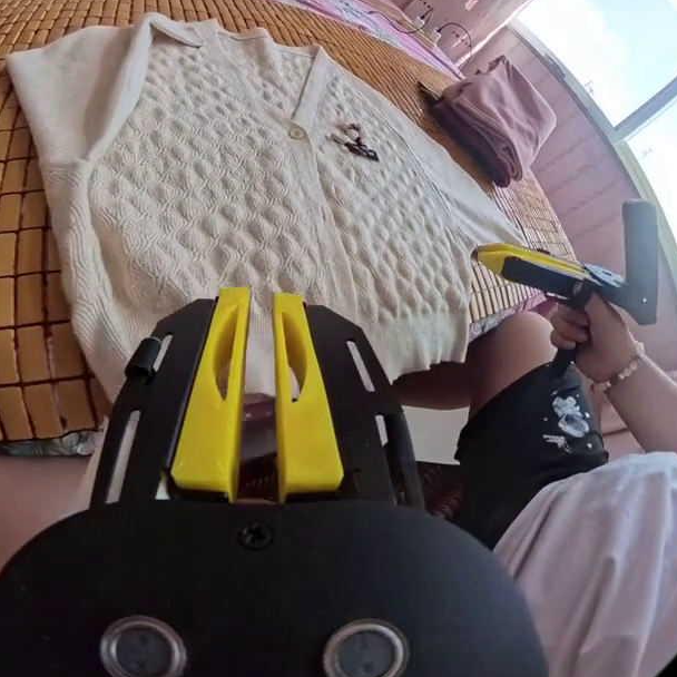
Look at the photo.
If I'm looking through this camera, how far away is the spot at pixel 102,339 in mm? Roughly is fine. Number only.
163
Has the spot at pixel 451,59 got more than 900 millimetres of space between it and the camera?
yes
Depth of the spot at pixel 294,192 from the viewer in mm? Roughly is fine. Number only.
282
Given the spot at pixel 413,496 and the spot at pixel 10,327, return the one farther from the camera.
spot at pixel 10,327
